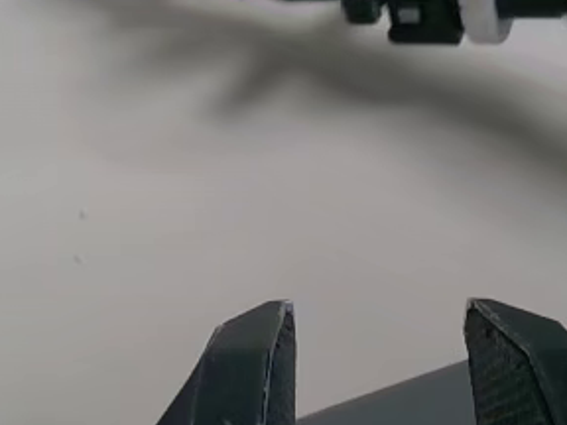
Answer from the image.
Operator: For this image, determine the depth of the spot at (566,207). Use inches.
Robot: Maybe 10.5 in.
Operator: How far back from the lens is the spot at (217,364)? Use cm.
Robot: Its depth is about 7.8 cm.
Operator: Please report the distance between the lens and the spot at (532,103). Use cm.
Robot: About 32.0 cm.
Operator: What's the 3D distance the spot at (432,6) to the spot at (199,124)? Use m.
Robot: Around 0.090 m, point to point.
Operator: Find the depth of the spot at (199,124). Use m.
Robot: Roughly 0.274 m from the viewpoint.
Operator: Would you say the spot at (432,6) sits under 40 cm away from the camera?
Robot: yes
